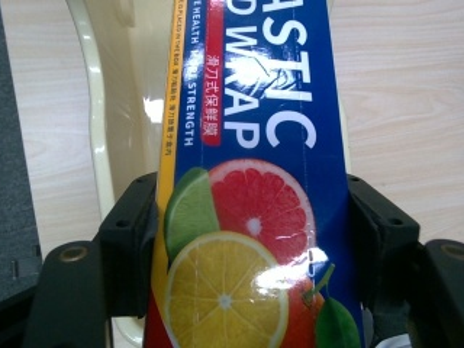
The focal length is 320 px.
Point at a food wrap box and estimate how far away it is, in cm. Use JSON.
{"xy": [251, 280], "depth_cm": 7.9}
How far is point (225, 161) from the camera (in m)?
0.089
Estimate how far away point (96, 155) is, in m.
0.193
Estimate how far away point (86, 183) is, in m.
0.337
